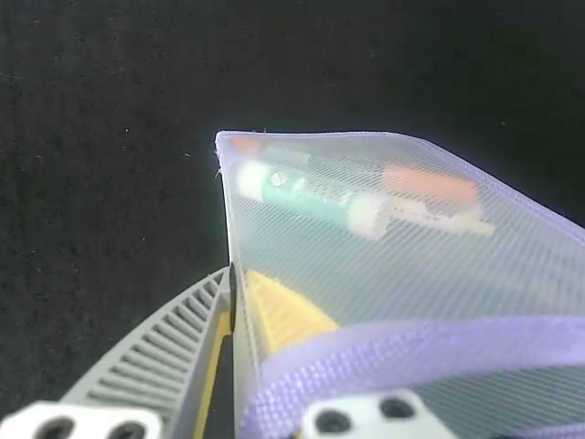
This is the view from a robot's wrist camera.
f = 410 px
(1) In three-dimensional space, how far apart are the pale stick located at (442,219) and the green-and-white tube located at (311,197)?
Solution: 6.9cm.
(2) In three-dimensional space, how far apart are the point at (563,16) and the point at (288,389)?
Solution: 31.4cm.
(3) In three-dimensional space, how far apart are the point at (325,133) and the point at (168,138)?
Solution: 9.8cm.
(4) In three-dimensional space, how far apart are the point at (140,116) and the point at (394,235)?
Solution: 16.6cm.
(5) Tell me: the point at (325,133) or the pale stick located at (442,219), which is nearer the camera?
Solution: The pale stick located at (442,219).
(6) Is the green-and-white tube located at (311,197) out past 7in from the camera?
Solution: Yes.
